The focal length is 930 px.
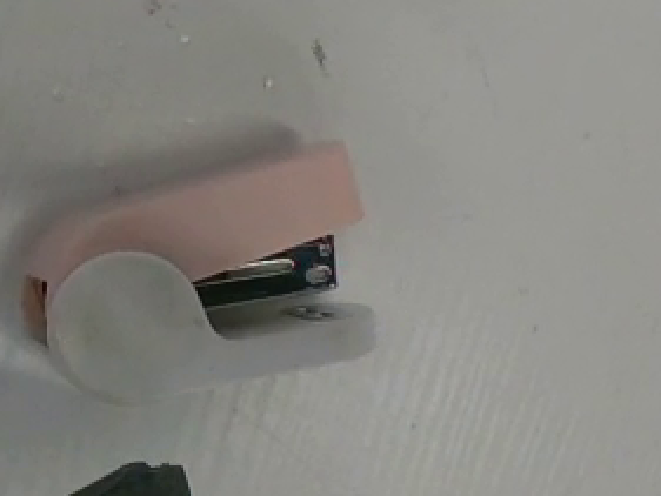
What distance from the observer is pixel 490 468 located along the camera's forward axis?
233mm

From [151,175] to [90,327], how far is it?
0.040 m

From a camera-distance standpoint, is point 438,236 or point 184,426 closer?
point 184,426

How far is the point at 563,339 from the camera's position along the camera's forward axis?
24.1 cm

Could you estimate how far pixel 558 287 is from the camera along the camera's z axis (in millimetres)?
238

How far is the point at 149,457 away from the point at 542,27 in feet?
0.444

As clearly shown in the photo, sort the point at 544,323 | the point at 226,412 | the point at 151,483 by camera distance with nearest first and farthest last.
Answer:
the point at 151,483 → the point at 226,412 → the point at 544,323

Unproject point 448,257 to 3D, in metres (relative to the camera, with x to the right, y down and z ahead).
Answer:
(0.028, 0.002, 0.219)

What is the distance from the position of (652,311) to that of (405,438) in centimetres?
8.8

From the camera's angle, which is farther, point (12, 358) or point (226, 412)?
point (226, 412)

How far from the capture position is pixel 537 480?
9.50 inches

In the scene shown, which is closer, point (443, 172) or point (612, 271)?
point (443, 172)

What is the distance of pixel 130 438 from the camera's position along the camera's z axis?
18.6cm

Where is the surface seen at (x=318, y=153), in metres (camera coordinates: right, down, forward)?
(-0.002, -0.018, 0.181)

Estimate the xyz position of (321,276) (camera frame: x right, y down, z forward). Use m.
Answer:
(-0.002, 0.006, 0.181)

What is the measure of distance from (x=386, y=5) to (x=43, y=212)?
8.4cm

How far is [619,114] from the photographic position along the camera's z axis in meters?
0.242

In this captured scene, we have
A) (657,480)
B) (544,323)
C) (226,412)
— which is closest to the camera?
(226,412)

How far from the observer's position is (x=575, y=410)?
246 mm

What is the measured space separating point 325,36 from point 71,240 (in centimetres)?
7.2

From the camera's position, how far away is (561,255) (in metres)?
0.237

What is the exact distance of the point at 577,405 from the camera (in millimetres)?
246

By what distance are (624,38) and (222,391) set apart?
0.137 meters
